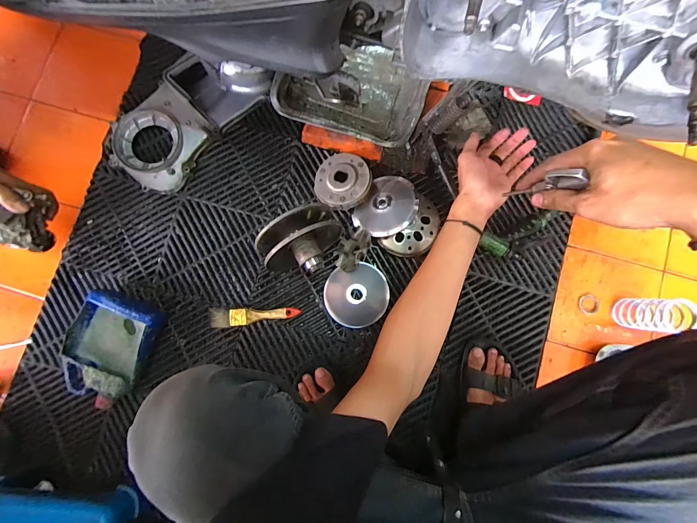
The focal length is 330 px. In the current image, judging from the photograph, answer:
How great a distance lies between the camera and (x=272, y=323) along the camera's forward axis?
2.152 feet

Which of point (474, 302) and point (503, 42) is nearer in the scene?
point (503, 42)

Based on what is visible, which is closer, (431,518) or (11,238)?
(431,518)

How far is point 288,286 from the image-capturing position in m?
0.669

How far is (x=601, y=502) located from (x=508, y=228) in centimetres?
46.9

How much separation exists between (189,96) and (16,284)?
0.585 meters

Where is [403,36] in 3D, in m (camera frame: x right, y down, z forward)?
(0.070, -0.290, 0.419)

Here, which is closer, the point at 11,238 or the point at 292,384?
the point at 11,238

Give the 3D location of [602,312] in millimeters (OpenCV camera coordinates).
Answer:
(506, 101, 648)

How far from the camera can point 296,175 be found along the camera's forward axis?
69.3 centimetres

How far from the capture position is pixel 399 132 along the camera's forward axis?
0.687 m

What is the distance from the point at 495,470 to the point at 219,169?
711 millimetres

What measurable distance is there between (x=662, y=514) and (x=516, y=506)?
0.443 feet

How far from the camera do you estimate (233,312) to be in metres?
0.644

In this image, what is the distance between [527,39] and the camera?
1.463 ft

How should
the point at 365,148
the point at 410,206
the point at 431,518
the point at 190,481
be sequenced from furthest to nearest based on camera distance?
the point at 365,148 > the point at 410,206 > the point at 431,518 > the point at 190,481

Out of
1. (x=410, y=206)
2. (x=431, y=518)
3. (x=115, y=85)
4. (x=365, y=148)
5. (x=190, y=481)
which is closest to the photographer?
(x=190, y=481)

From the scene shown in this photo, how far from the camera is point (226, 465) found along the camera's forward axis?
257 mm

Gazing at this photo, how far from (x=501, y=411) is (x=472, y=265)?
0.907 feet

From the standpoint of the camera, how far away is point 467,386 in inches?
24.23

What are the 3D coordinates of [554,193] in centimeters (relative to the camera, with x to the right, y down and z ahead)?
(20.4, -6.8, 32.2)

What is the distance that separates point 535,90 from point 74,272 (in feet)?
2.911

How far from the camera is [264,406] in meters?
0.283
